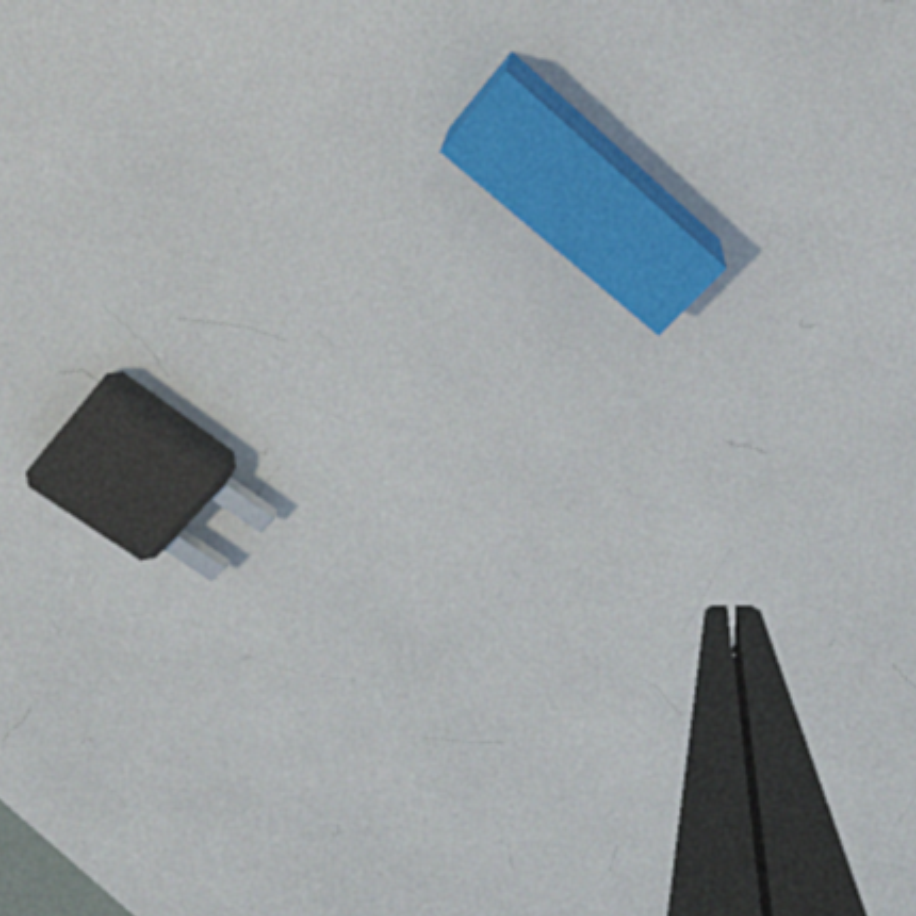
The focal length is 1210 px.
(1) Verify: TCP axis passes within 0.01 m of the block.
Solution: no
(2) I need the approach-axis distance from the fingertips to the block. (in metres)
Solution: ~0.151 m
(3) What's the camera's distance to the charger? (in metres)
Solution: ~0.303 m
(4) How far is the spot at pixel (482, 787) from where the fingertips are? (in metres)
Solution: ~0.264 m
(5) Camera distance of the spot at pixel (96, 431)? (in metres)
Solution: ~0.296 m
